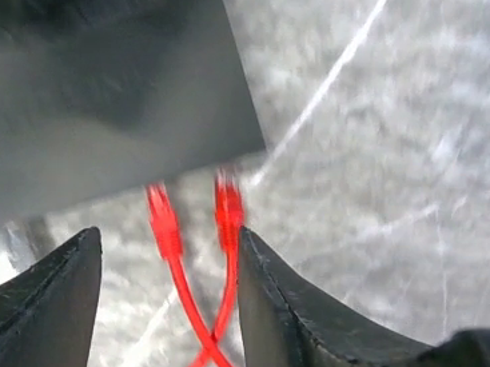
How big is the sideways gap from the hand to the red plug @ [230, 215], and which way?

2.7 cm right

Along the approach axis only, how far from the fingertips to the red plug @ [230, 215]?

7.3 cm

